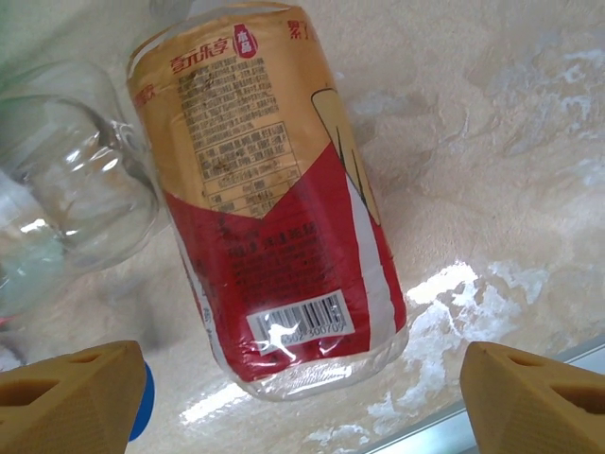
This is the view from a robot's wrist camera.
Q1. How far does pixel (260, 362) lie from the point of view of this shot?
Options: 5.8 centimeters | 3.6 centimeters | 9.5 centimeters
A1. 9.5 centimeters

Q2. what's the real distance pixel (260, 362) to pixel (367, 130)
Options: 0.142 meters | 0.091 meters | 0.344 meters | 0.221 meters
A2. 0.091 meters

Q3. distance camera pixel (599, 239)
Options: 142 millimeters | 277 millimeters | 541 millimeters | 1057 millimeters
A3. 142 millimeters

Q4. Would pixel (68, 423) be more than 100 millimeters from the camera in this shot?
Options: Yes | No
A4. No

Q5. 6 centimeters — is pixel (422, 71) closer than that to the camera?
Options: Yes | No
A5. No

